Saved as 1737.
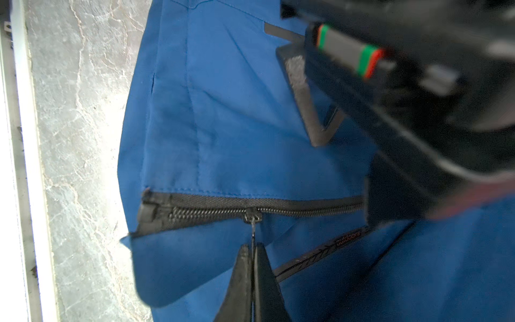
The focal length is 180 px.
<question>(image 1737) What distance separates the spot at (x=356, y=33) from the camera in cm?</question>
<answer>5.9 cm</answer>
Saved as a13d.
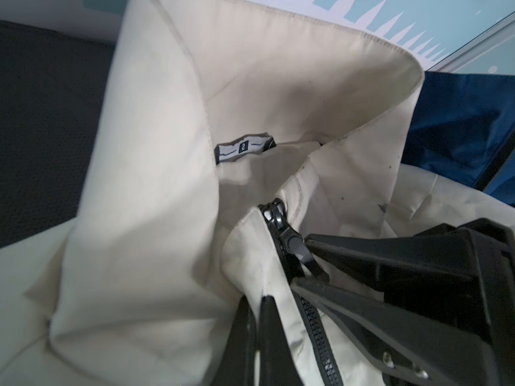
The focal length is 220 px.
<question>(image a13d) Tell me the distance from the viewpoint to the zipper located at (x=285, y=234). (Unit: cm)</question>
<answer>12.0 cm</answer>
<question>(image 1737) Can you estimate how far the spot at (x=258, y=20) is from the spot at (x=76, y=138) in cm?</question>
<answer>18.7 cm</answer>
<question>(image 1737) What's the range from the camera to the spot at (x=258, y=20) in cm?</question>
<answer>15.9 cm</answer>
